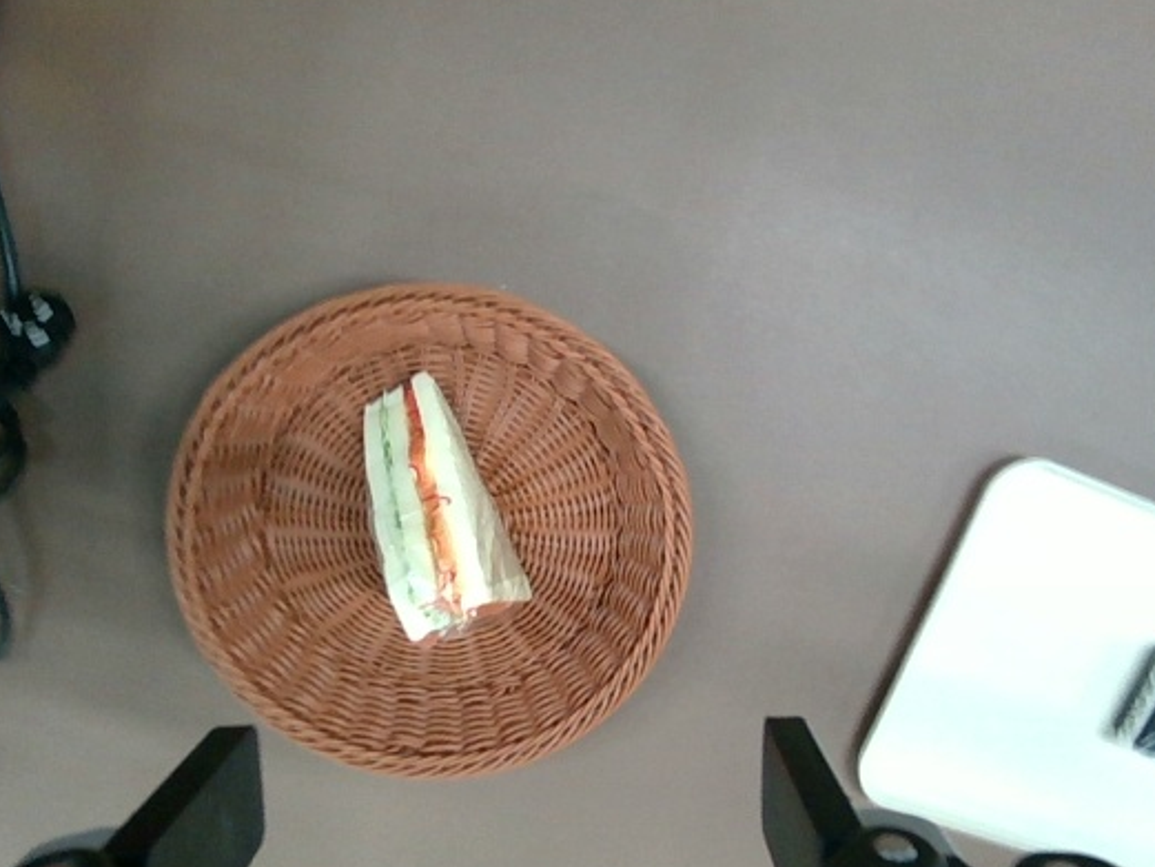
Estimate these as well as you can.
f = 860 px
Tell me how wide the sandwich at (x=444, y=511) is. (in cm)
6.5 cm.

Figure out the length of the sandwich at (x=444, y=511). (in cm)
13.6 cm.

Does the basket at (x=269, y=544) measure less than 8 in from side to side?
No.

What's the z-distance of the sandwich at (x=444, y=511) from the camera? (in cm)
46.6 cm.

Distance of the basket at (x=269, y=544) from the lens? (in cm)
52.1 cm.

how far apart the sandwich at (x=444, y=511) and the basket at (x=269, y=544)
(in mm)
133 mm.

